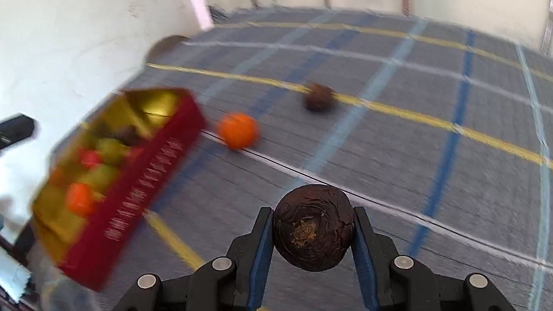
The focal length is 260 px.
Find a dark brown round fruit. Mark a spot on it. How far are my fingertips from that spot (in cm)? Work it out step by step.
Where the fingertips would meet: at (314, 220), depth ≈ 12.9 cm
Dark brown round fruit: at (312, 227), depth ≈ 10.0 cm
Ahead = object depth - fingertip depth = 10.0 - 12.9 = -2.9 cm
Right of the fingertips ≈ -0.1 cm
Down from the fingertips ≈ -0.5 cm
Straight-line distance = sqrt(ahead^2 + right^2 + down^2) = sqrt((-2.9)^2 + (-0.1)^2 + (-0.5)^2) = 2.9 cm
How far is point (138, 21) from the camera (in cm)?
124.0
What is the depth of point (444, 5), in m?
0.65
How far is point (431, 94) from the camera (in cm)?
26.7
